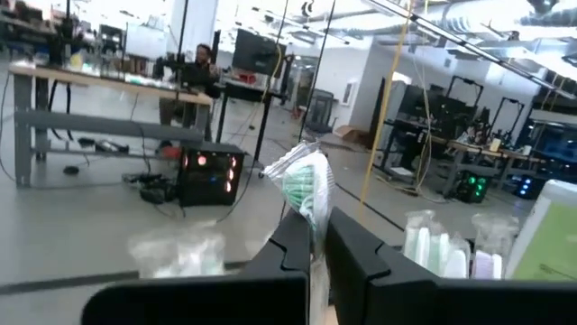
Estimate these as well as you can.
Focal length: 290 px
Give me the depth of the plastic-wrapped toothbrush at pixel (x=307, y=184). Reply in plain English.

About 0.10 meters.

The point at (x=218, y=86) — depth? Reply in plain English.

The depth is 2.92 meters.

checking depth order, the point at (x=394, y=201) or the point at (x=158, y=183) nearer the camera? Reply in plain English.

The point at (x=158, y=183) is nearer.

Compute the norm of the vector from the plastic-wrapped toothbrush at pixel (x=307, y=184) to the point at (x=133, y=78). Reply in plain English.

Estimated: 2.57 meters.

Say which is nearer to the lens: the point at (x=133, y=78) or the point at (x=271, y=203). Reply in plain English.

The point at (x=133, y=78) sits closer.

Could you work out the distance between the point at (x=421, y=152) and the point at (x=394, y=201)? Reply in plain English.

Roughly 1.40 meters.

